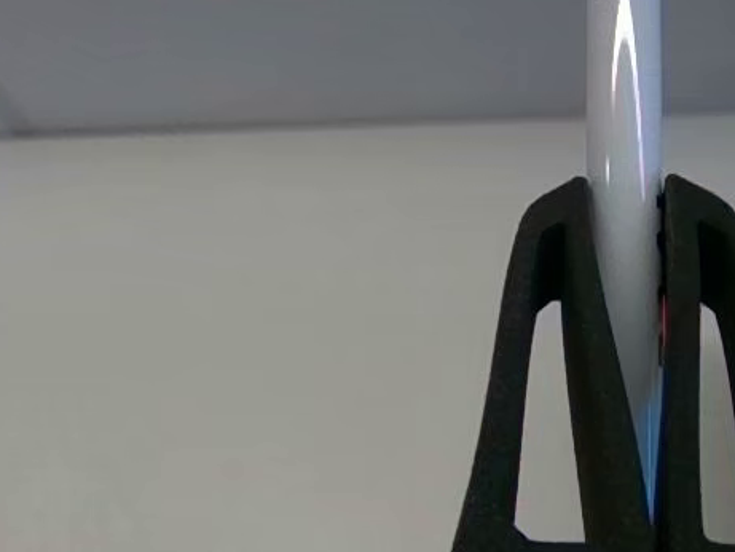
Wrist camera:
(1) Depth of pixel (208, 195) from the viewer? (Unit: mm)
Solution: 501mm
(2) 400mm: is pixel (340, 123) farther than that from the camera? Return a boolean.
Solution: true
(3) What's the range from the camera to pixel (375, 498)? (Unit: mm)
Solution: 416mm
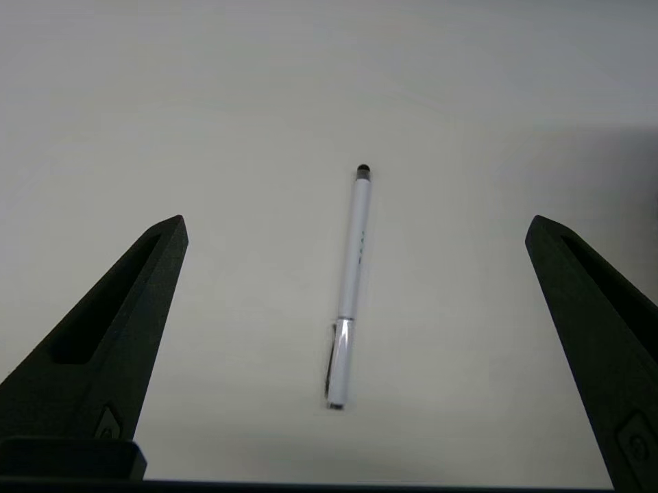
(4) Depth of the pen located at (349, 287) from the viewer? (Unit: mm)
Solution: 274mm
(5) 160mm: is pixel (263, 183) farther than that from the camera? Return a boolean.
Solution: true
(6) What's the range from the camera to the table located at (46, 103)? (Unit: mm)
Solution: 317mm
